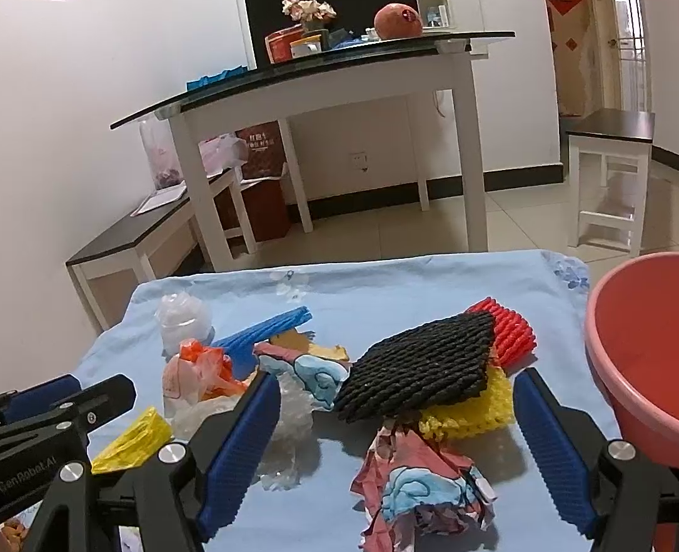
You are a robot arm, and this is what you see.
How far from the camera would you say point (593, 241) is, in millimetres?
1259 millimetres

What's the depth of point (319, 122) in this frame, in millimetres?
1839 millimetres

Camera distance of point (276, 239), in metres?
1.951 metres

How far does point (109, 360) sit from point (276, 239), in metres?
1.597 metres

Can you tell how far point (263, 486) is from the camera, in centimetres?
21.3 centimetres

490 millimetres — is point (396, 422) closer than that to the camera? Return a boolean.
True

